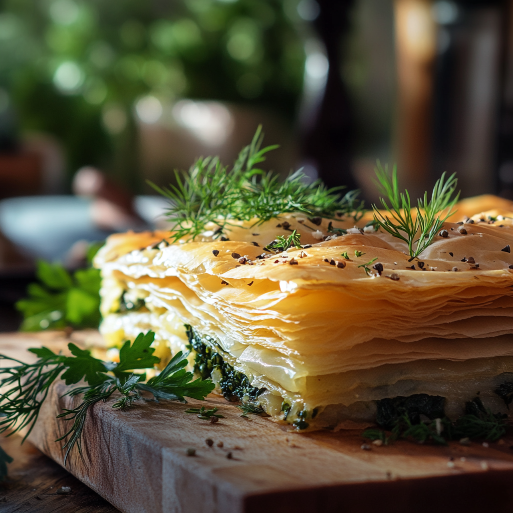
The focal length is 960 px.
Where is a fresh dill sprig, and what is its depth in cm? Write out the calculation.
Position in the image: (247, 195)
Opposite edges: (156, 190), (357, 193)
Size in the image = sqrt((357 - 156)^2 + (193 - 190)^2) = 201 px
True size: about 6.5 cm
Distance = focal length * true size / size in the image = 960 * 6.5 / 201 = 31.0 cm
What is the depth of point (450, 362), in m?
0.257
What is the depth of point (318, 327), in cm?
24.5
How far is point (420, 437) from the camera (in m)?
0.239
